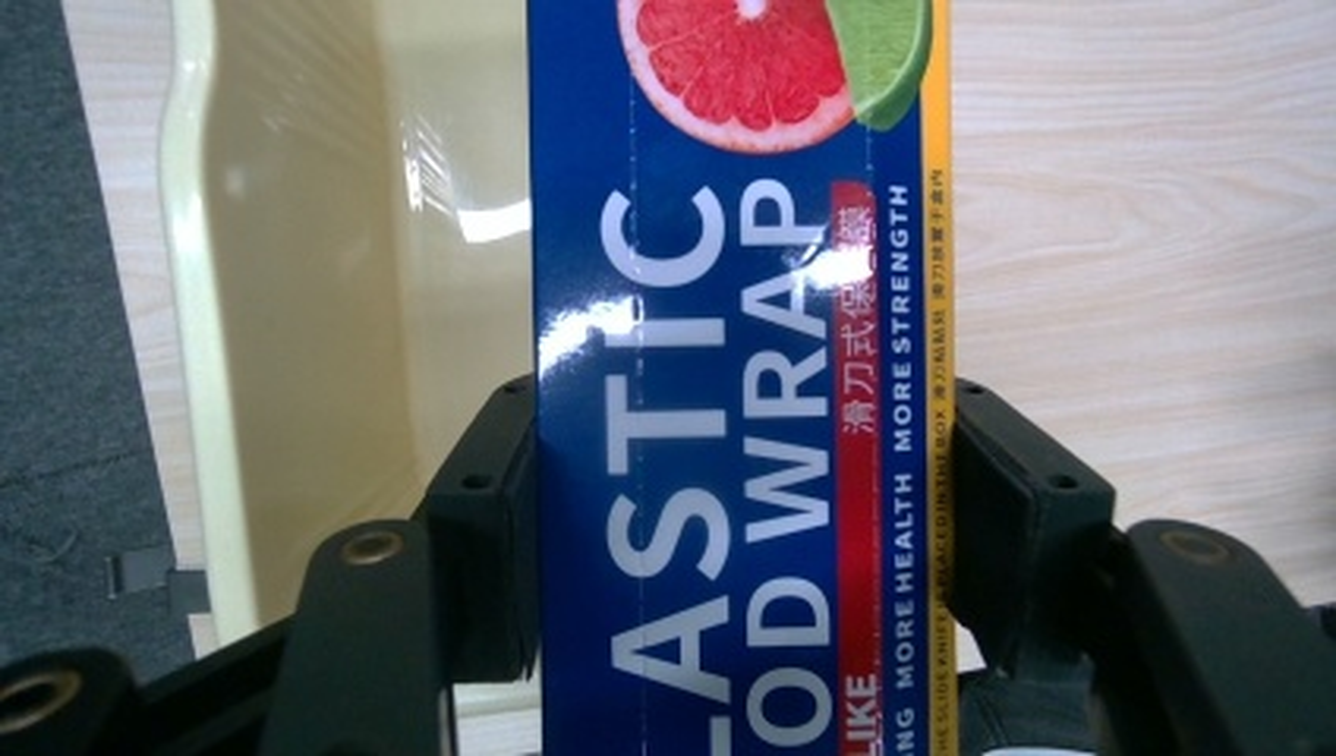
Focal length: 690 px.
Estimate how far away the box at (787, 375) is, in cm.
8.4
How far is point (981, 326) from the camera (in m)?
0.359
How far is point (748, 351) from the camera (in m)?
0.082
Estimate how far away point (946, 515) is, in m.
0.084
